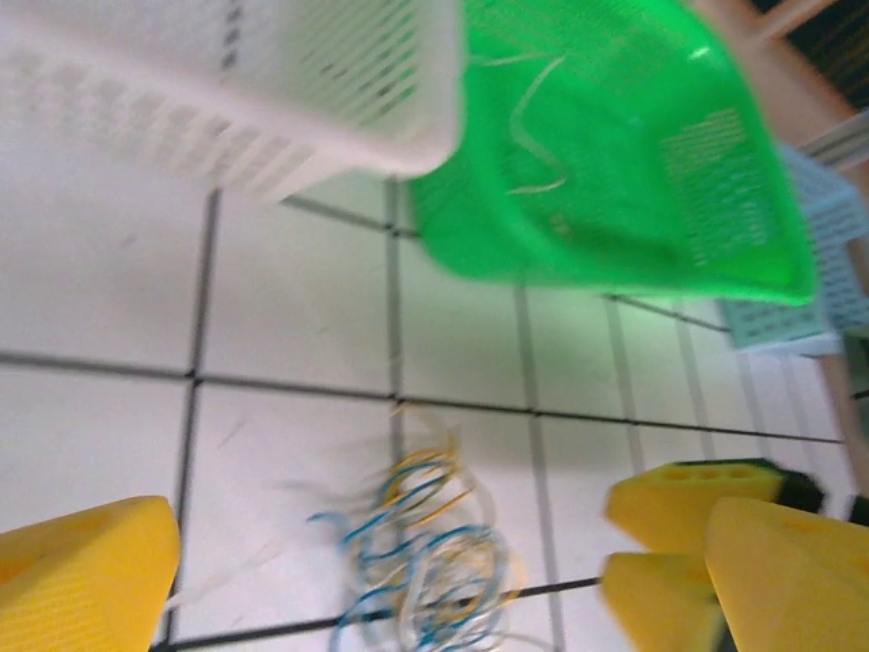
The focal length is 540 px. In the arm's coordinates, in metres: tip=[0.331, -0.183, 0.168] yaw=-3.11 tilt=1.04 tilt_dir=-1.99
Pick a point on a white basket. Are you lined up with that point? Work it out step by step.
White basket: at (264, 98)
Where the gripper would land, going straight down: (199, 549)
Offset right in the image ≈ -0.032 m, ignoring height (the point only appears right of the landing spot because of the viewpoint)
Offset up in the image ≈ 0.121 m
Image right, in the arm's axes = (cos(yaw), sin(yaw)) = (cos(-3.11), sin(-3.11)) = (-1.000, -0.032)
Image up, in the arm's axes = (-sin(yaw), cos(yaw)) = (0.032, -1.000)
Move = offset right · image right + offset up · image up = -0.032 · (-1.000, -0.032) + 0.121 · (0.032, -1.000) = (0.036, -0.120) m
New position = tip + move = (0.331, -0.183) + (0.036, -0.120) = (0.367, -0.303) m
Length of the move = √(0.036² + (-0.120)²) = 0.125 m
Lined up (within 0.02 m)? 0.125 ≥ 0.02, so no
